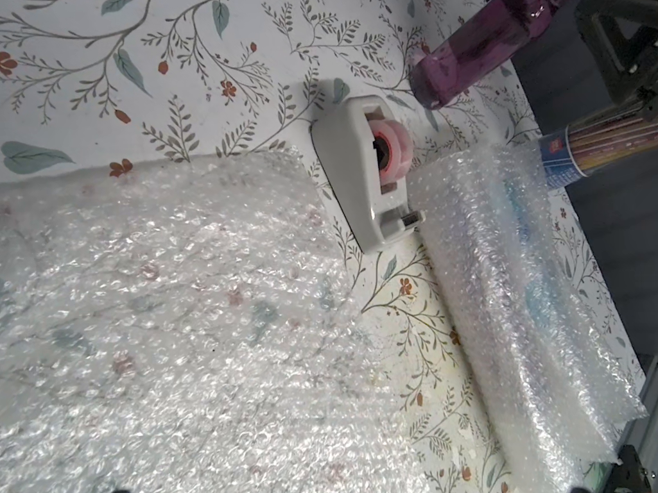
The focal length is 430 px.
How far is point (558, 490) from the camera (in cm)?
39.3
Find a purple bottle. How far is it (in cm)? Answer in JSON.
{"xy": [516, 16], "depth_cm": 39.1}
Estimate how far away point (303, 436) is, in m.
0.298
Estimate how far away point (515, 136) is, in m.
0.603
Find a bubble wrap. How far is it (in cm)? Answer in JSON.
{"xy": [559, 398], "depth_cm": 38.8}
